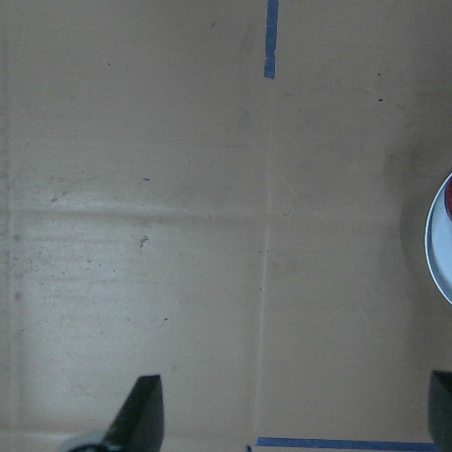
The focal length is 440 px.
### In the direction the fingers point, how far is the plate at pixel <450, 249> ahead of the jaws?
Roughly 27.2 centimetres.

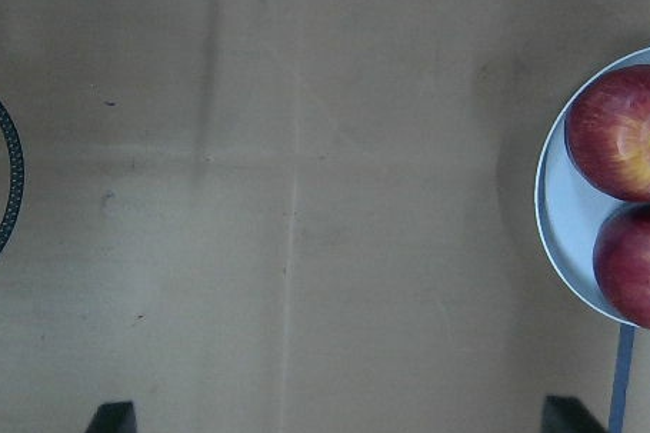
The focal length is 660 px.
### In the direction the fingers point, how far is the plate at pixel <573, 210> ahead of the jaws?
Roughly 27.0 centimetres.

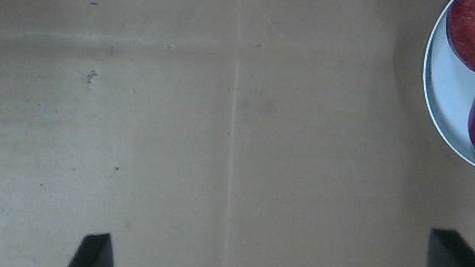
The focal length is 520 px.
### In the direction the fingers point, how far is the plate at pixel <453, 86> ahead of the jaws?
Roughly 27.2 centimetres.

